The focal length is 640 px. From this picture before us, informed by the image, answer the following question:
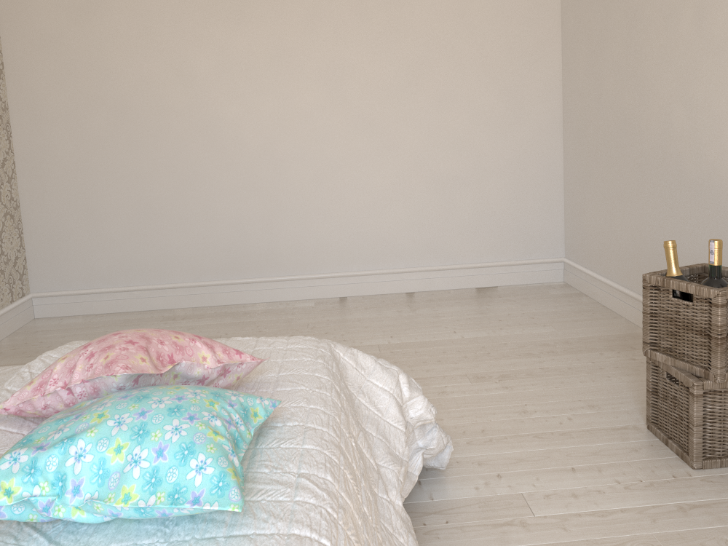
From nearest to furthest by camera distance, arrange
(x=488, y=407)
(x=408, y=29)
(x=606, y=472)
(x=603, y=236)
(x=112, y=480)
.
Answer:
1. (x=112, y=480)
2. (x=606, y=472)
3. (x=488, y=407)
4. (x=603, y=236)
5. (x=408, y=29)

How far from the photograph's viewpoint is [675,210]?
110 inches

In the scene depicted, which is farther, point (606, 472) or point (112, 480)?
point (606, 472)

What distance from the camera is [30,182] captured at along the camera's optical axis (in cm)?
380

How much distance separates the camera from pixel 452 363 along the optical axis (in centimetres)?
287

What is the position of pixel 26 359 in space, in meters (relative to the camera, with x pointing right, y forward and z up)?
(-1.66, 3.23, -0.42)

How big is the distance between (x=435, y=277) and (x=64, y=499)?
333cm

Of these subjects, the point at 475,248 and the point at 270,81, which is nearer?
the point at 270,81

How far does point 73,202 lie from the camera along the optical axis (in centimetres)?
384

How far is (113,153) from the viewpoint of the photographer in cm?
380

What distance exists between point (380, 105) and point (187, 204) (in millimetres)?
1322

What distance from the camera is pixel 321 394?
4.46 ft

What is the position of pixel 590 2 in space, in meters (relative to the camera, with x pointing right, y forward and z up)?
(1.24, 3.40, 1.48)

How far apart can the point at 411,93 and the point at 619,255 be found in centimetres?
152

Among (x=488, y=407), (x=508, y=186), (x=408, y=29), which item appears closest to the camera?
(x=488, y=407)

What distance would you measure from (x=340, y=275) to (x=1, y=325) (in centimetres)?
192

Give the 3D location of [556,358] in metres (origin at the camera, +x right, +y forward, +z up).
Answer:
(0.84, 2.86, -0.37)

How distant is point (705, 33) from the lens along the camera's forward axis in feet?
8.00

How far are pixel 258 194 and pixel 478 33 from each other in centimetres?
167

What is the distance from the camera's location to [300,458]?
1100 mm

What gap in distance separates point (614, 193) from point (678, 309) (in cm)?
155

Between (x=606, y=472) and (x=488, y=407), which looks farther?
(x=488, y=407)

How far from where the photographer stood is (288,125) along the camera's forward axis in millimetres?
3836
